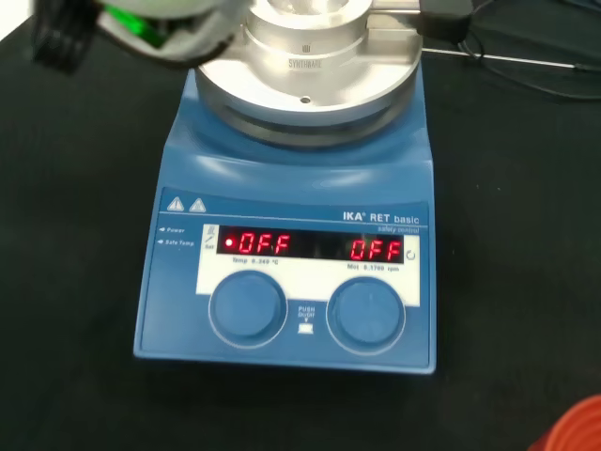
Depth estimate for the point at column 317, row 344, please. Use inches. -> 11.4 inches or so.
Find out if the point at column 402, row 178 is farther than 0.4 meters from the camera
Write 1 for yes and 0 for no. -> 0
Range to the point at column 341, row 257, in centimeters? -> Depth: 30.6 centimeters.
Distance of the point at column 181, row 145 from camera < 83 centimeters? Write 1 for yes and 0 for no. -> 1
